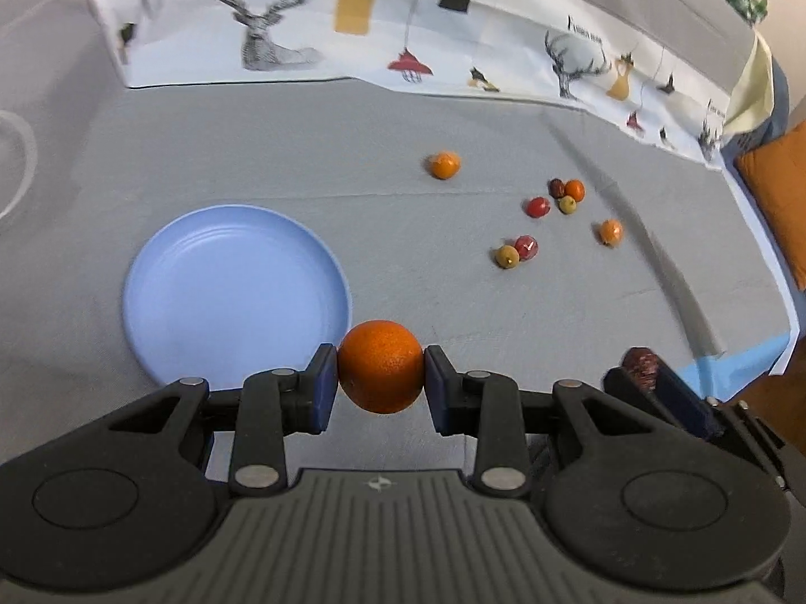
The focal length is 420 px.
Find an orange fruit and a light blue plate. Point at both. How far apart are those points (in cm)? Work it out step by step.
Orange fruit: pixel (381, 359), depth ≈ 14.0 cm
Light blue plate: pixel (233, 293), depth ≈ 36.0 cm
Offset across the image ≈ 13.4 cm
Depth offset = 36.0 - 14.0 = 22.0 cm
Distance = √(offset across the image² + depth offset²) = √(13.4² + 22.0²) = 25.8 cm
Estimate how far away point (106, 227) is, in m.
0.336
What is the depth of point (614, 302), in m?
0.513
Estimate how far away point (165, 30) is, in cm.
49.3
